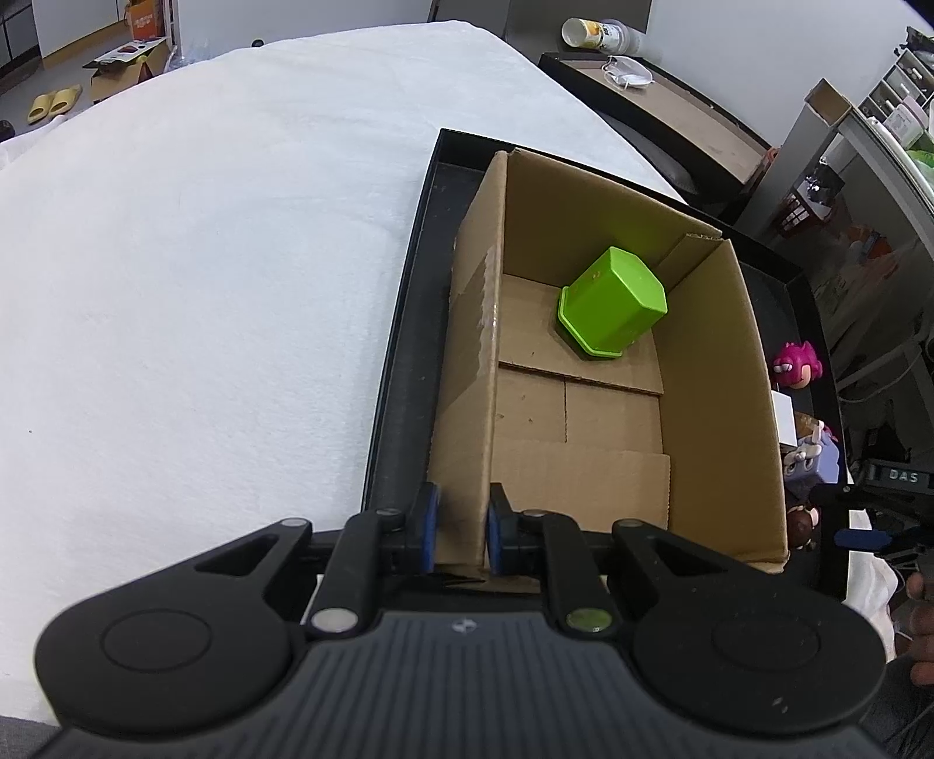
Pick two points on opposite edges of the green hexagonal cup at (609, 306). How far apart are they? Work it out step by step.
Physical size ≈ 4.9 cm
Edges: (580, 274), (638, 338)
Size in the image = √((638 - 580)² + (338 - 274)²) = 86 px
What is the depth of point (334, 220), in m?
0.267
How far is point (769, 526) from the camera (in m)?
0.151
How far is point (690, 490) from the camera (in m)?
0.210
